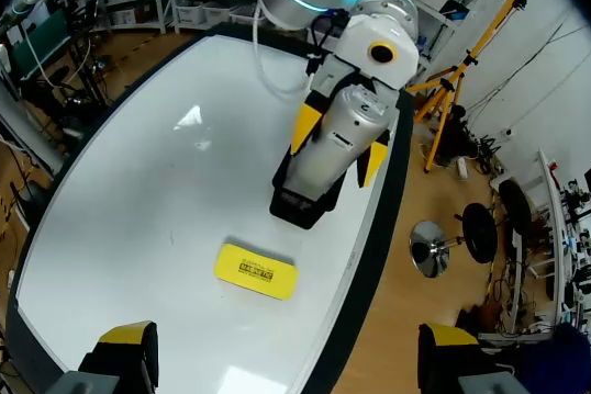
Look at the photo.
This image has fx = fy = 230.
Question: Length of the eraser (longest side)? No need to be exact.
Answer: Around 0.11 metres

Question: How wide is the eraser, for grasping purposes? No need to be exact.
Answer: Around 0.05 metres

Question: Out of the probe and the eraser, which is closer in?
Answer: The probe

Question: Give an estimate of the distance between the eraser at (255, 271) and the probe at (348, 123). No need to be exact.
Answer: Around 0.22 metres

